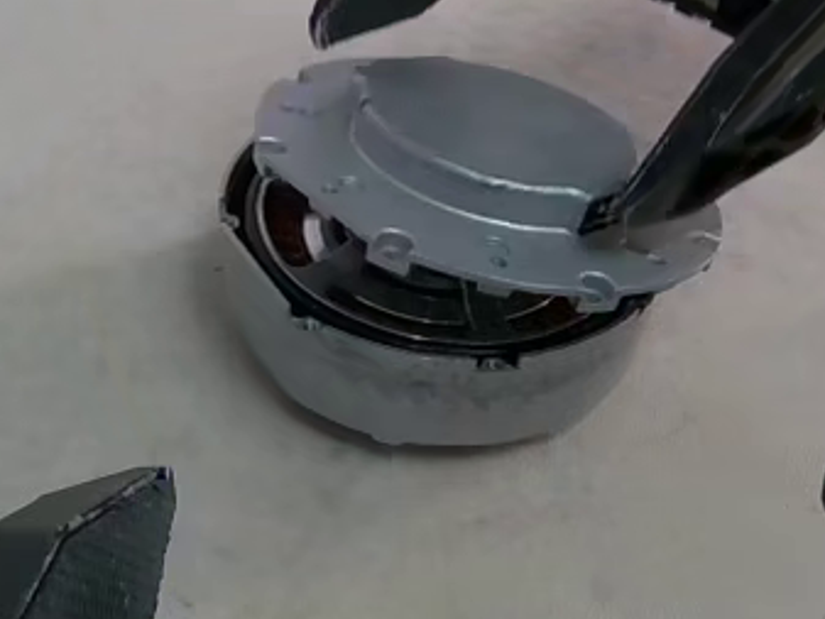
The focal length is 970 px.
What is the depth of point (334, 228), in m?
0.167
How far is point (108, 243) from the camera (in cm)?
19.6
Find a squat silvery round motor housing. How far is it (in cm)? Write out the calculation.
Position in the image: (422, 294)
Endpoints: (236, 165), (635, 336)
Apparent size = √((635 − 236)² + (336 − 165)²) = 434 px
Real size ≈ 7.6 cm
Depth = focal length × real size ÷ apparent size = 970 × 7.6 ÷ 434 = 17.0 cm
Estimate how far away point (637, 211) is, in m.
0.150
